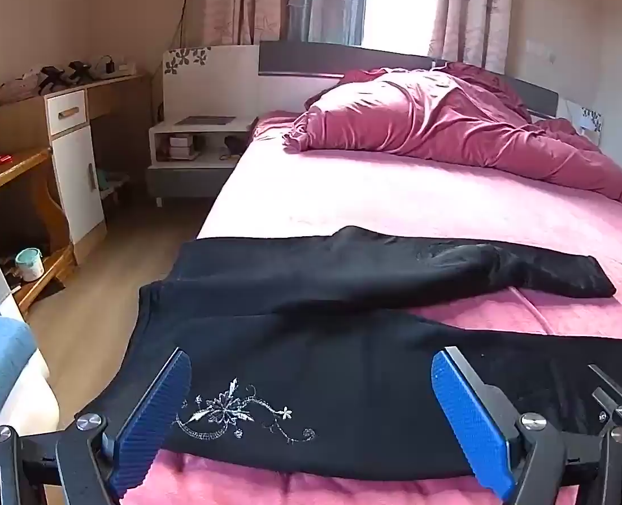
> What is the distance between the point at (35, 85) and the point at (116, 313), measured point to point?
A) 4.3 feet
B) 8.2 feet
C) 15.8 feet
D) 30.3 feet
A
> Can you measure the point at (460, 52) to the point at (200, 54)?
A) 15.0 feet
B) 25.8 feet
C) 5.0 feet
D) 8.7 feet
C
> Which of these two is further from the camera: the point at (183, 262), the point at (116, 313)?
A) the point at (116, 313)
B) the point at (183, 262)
A
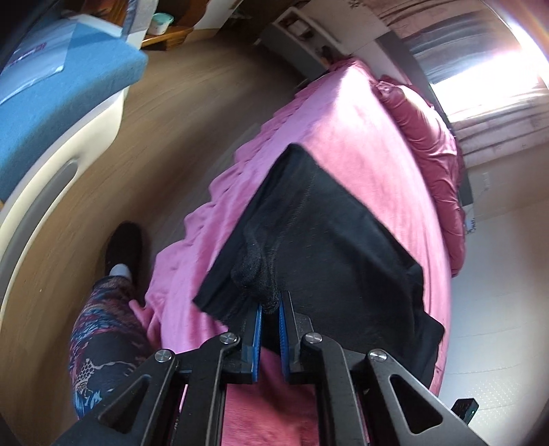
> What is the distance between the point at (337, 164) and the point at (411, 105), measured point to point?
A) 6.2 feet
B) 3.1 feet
B
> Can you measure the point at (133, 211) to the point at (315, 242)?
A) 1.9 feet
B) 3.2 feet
A
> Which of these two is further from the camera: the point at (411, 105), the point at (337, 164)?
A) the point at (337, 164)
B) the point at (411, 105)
B
